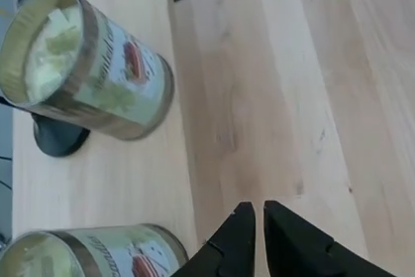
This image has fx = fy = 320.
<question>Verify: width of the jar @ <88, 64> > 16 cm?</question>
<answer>No</answer>
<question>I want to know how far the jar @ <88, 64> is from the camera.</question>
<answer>172 mm</answer>
